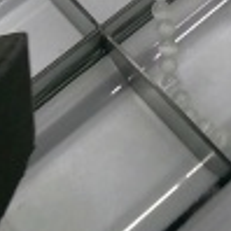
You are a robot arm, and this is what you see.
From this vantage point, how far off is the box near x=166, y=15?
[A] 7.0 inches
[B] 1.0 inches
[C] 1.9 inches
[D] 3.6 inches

A

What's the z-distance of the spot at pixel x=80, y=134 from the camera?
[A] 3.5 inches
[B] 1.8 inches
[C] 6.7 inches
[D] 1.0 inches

C

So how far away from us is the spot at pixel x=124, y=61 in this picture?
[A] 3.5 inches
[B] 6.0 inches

B

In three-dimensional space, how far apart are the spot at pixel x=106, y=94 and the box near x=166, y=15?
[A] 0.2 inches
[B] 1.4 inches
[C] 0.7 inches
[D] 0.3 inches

B

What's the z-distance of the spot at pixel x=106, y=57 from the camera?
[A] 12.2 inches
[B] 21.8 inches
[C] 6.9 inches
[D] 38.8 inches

C

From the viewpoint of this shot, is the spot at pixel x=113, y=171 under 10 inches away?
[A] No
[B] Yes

B

